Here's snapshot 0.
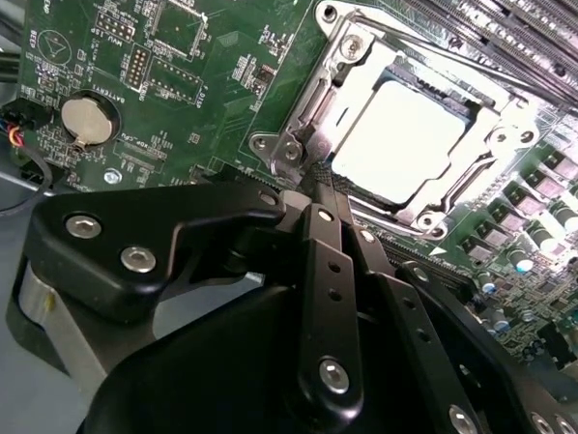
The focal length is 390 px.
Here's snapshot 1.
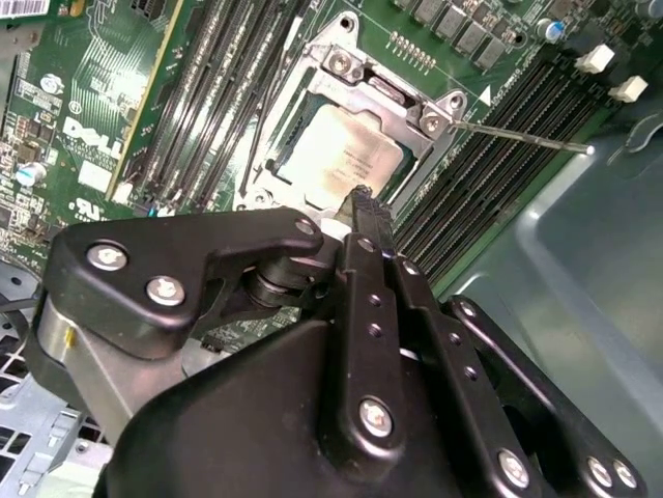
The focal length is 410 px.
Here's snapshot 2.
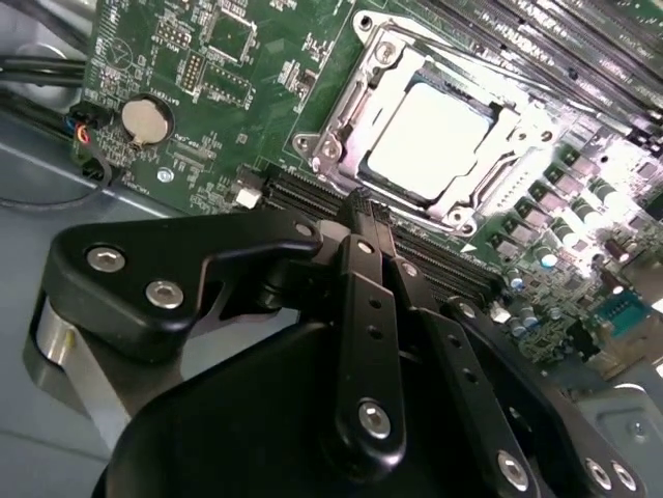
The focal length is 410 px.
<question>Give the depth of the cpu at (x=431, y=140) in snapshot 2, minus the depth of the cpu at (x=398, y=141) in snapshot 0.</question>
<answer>2.7 centimetres</answer>
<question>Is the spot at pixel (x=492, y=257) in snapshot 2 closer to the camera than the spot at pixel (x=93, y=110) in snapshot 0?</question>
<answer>No</answer>
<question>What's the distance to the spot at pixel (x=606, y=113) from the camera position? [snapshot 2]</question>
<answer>Around 17.4 centimetres</answer>
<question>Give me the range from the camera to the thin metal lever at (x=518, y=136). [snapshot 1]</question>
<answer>Around 17.9 centimetres</answer>
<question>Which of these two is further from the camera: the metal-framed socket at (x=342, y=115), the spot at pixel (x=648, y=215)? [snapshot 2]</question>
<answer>The spot at pixel (x=648, y=215)</answer>
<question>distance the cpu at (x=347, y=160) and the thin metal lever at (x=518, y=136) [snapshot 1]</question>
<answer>Around 7.6 centimetres</answer>
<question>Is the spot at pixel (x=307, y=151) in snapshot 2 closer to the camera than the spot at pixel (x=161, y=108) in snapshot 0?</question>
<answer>No</answer>
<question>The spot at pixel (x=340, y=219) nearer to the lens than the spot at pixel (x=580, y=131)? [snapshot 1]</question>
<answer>Yes</answer>
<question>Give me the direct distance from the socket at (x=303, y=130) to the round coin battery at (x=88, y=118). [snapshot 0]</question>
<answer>Around 8.6 centimetres</answer>
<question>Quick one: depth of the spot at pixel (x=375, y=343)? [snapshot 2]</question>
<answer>Around 7.9 centimetres</answer>
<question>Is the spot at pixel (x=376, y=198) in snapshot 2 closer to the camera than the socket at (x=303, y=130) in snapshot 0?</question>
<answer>No</answer>
